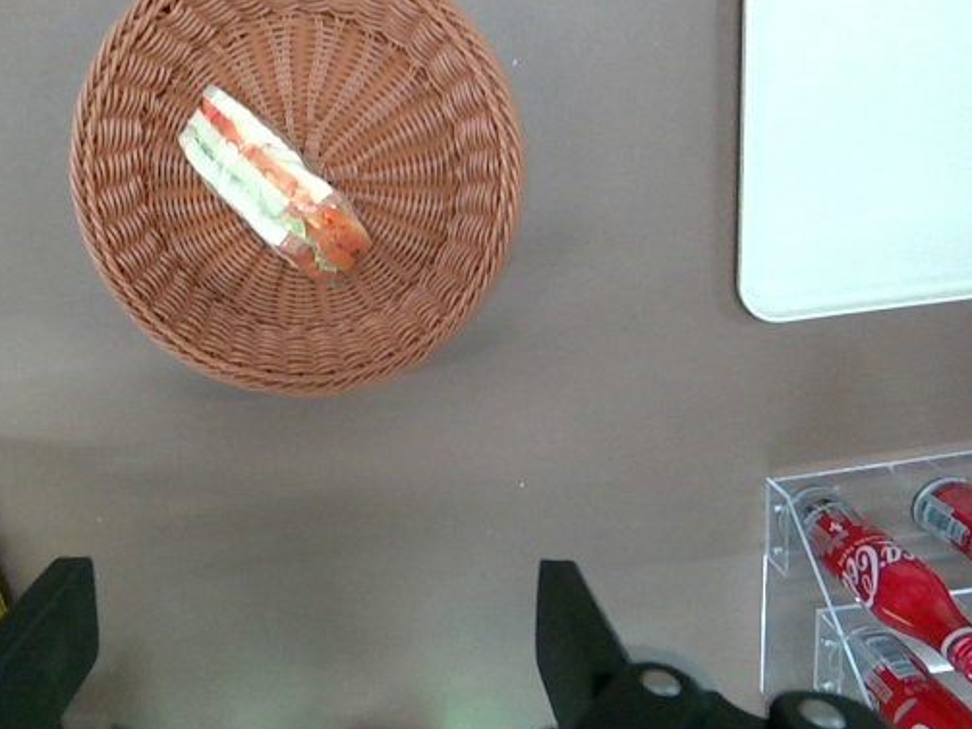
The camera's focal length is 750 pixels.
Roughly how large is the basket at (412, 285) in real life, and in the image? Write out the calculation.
True size ≈ 29.1 cm
Edge pixels: (132, 2), (458, 327)
Apparent size = √((458 - 132)² + (327 - 2)²) = 460 px
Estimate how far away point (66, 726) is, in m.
0.68
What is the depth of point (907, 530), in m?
0.63
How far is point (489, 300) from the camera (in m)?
0.57
